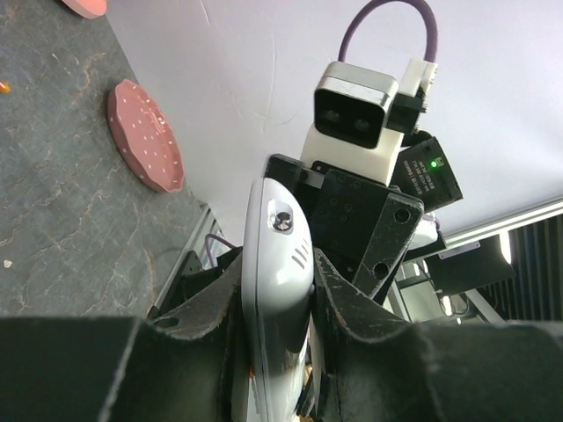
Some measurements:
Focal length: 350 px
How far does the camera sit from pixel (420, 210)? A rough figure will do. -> about 191 millimetres
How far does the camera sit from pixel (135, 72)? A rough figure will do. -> about 676 millimetres
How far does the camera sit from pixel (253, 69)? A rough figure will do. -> about 694 millimetres
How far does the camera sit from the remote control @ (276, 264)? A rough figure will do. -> about 87 millimetres
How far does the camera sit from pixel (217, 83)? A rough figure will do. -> about 699 millimetres
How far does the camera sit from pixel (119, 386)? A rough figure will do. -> about 36 millimetres
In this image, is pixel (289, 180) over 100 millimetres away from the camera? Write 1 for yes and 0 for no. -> 1
